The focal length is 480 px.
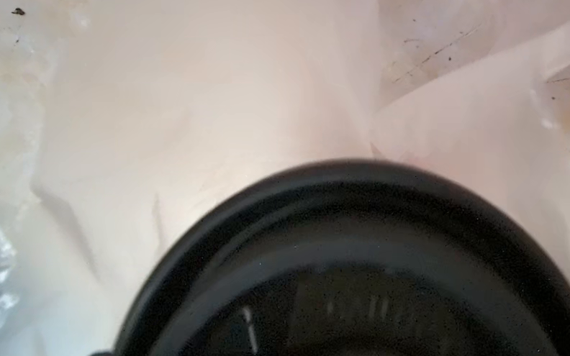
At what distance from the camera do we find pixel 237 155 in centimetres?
29.4

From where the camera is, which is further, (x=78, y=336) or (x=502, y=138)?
(x=78, y=336)

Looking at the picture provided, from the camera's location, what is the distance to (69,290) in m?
0.328

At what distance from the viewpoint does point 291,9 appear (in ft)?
0.914

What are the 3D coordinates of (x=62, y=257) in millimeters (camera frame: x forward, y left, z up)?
(327, 134, -43)

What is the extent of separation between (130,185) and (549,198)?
0.245 meters

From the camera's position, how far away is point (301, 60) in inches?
11.01

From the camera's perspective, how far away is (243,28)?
0.941 ft

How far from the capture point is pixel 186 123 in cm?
30.0

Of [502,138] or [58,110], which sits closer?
[502,138]

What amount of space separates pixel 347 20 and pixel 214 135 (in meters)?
0.101

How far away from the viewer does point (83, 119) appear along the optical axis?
31.7 cm

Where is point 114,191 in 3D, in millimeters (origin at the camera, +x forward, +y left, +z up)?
(315, 101, -6)

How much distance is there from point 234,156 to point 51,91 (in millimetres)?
124

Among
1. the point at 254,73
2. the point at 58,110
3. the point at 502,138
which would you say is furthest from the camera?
the point at 58,110

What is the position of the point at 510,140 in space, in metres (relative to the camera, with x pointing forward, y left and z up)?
(0.254, -0.126, 0.019)

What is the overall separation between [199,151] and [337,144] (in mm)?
83

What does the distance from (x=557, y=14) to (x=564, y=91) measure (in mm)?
40

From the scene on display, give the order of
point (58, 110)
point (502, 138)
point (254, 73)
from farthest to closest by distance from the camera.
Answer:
point (58, 110)
point (254, 73)
point (502, 138)

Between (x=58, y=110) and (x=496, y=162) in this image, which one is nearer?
(x=496, y=162)

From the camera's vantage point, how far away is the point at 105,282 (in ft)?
1.054

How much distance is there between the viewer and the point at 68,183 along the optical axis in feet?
1.058

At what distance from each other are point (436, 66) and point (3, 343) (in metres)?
0.309
